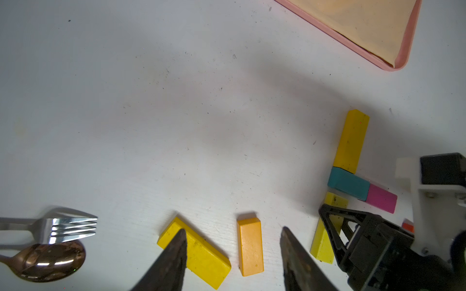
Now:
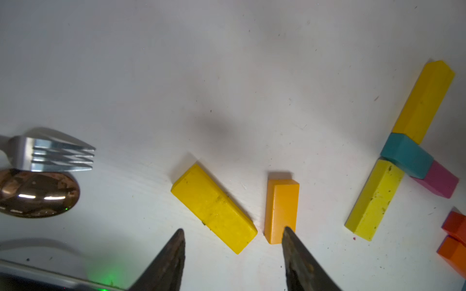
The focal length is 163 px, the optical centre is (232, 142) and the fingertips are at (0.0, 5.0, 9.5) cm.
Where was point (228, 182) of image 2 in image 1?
[204, 227]
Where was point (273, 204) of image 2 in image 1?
[241, 241]
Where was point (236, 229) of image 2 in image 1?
[213, 267]
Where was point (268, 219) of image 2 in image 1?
[240, 254]
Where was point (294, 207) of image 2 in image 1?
[259, 242]
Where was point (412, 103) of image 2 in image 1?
[342, 142]
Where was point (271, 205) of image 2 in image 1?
[240, 242]
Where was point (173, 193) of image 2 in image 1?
[159, 244]
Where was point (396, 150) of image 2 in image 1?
[337, 181]
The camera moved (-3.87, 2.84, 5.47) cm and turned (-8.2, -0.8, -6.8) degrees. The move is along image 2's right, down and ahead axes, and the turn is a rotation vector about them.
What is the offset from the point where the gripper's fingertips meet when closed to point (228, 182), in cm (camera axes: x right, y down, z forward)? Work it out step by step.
In image 1: (204, 227)
Lens distortion: small
With the camera's turn undone = (204, 227) rotated by (8.2, 0.8, 6.8) degrees = (200, 196)
Parallax in x = 200 - 228 = -28 px
Pixels from centre = 200 - 232 = -32 px
Depth = (focal length * move right - pixels from centre * move ahead) / parallax = (163 * (-3.87) - (-32) * 5.47) / (-28) = (-630.81 - (-175.04)) / (-28) = -455.77 / (-28) = 16.3 cm
Right of the camera: about -0.4 cm
Down from the camera: about 3.7 cm
Offset = (right, down, depth) - fingertips = (-0.4, 3.7, 16.3) - (0.0, 5.0, 9.5) = (-0.4, -1.3, 6.8) cm
Between the fingers? no
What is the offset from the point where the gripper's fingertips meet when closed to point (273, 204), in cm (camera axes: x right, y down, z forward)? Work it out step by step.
In image 1: (241, 241)
Lens distortion: small
With the camera's turn undone = (241, 241) rotated by (8.2, 0.8, 6.8) degrees = (233, 212)
Parallax in x = 233 - 273 = -40 px
Pixels from centre = 233 - 232 = 1 px
Depth = (focal length * move right - pixels from centre * move ahead) / parallax = (163 * (-3.87) - 1 * 5.47) / (-40) = (-630.81 - 5.47) / (-40) = -636.28 / (-40) = 15.9 cm
Right of the camera: about 4.1 cm
Down from the camera: about 5.6 cm
Offset = (right, down, depth) - fingertips = (4.1, 5.6, 15.9) - (0.0, 5.0, 9.5) = (4.1, 0.6, 6.4) cm
Between the fingers? no
